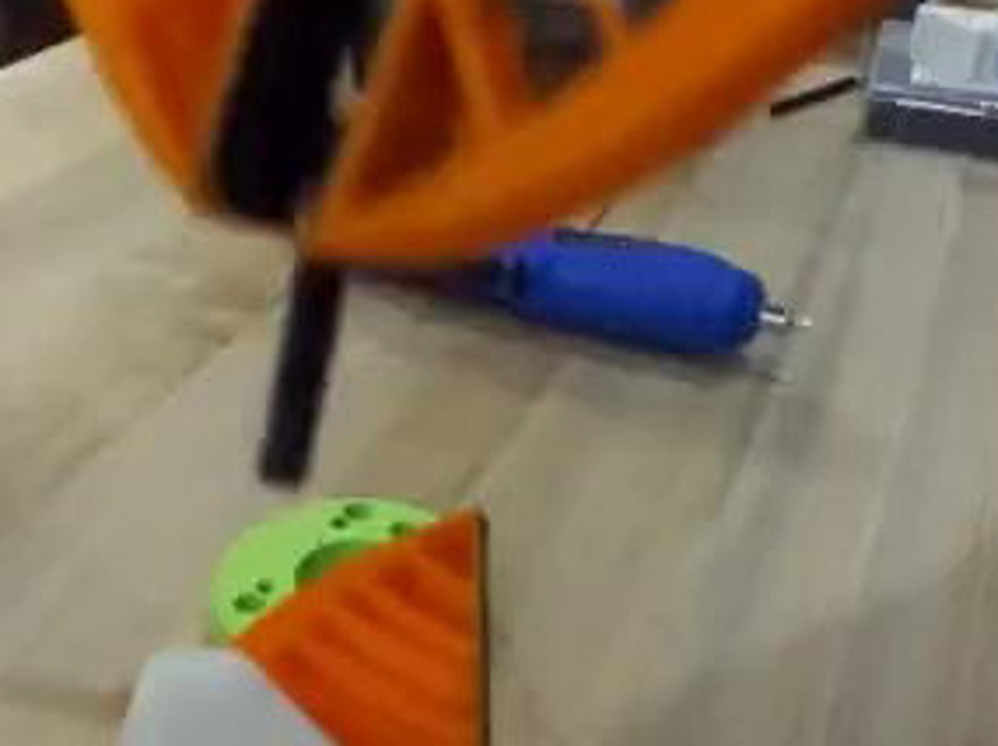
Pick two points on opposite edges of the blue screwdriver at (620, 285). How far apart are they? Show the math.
Real size ≈ 4.7 cm
Endpoints: (610, 342), (629, 236)
Size in the image = √((629 - 610)² + (342 - 236)²) = 108 px
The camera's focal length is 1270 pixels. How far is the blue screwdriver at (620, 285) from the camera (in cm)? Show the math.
Depth = focal length · real size / size in the image = 1270 · 4.7 / 108 = 55.3 cm
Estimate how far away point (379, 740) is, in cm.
14.0
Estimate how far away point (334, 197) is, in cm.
8.7
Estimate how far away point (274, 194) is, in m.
0.091
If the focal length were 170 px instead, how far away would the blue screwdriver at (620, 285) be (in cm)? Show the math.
Depth = focal length · real size / size in the image = 170 · 4.7 / 108 = 7.4 cm
